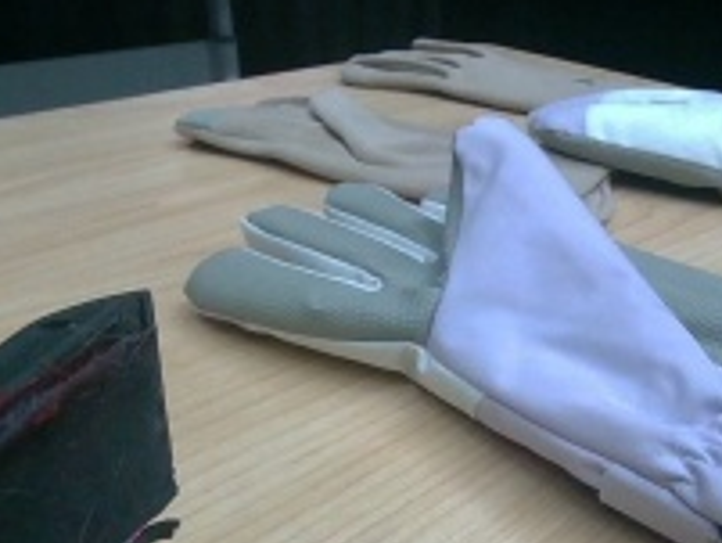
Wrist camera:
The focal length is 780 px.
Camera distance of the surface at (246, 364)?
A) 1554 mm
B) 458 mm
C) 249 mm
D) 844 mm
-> C
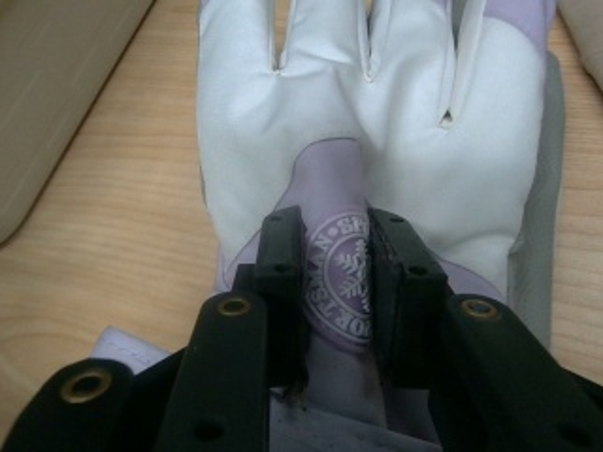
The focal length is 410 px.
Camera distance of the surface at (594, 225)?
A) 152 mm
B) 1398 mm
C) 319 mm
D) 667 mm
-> A
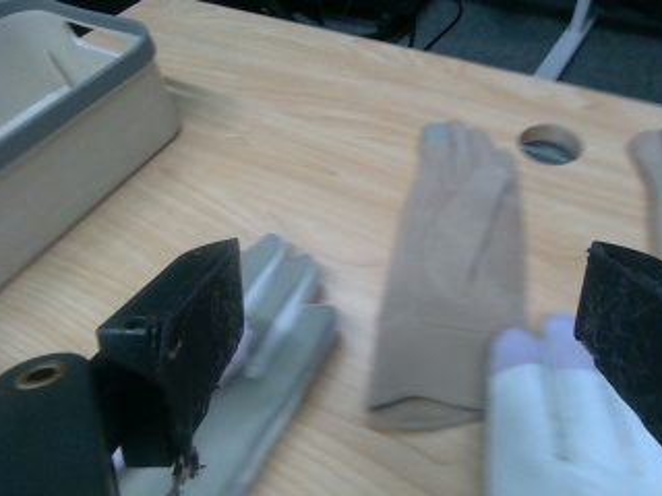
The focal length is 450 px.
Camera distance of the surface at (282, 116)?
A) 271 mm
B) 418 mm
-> B
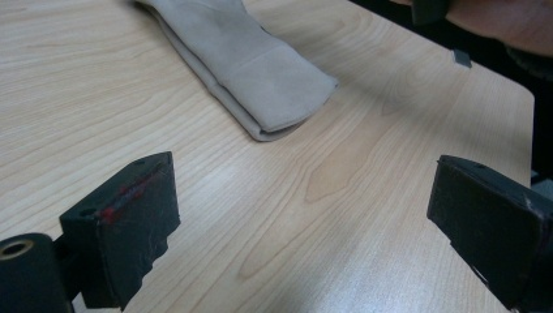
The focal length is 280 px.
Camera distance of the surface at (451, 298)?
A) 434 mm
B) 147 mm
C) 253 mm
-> B
